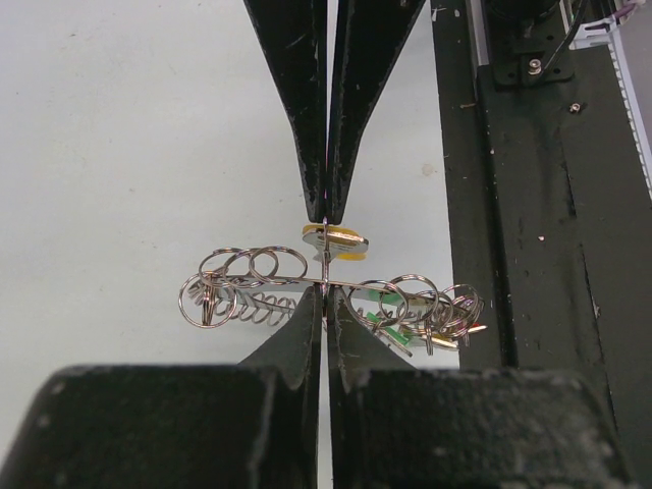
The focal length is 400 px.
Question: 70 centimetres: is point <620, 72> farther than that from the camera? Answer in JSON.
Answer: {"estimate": false}

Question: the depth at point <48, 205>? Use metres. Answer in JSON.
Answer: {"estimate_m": 0.443}

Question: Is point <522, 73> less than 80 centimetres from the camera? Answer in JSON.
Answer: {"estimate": true}

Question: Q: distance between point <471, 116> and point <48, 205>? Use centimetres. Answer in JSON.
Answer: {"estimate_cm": 46.5}

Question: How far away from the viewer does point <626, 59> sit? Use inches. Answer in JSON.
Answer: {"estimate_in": 14.5}

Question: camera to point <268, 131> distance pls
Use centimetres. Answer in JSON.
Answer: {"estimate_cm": 41.7}

